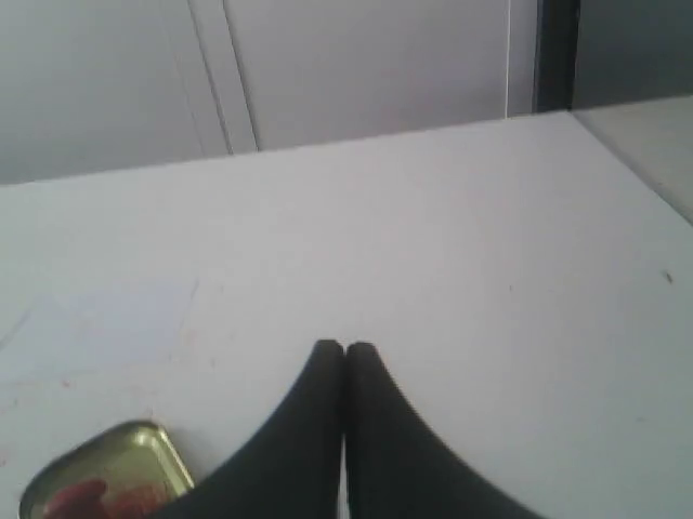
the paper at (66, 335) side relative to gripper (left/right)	left
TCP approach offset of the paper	294 millimeters
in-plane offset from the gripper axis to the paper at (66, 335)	229 millimeters to the left and 163 millimeters down
